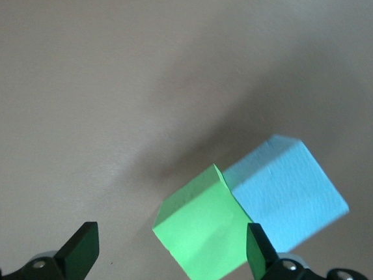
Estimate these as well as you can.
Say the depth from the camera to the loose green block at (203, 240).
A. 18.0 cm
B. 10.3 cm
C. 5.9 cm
A
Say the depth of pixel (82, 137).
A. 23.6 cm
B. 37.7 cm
A
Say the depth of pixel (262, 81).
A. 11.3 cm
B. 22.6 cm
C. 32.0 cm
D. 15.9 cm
B
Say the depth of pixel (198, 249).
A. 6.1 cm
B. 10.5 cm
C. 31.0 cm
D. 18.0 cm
D
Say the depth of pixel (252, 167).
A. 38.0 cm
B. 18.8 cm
B
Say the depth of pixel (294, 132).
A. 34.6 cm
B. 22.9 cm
B
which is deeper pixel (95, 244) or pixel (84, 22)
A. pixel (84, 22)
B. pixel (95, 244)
A
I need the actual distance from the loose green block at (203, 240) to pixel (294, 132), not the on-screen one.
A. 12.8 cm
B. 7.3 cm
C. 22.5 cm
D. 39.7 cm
A
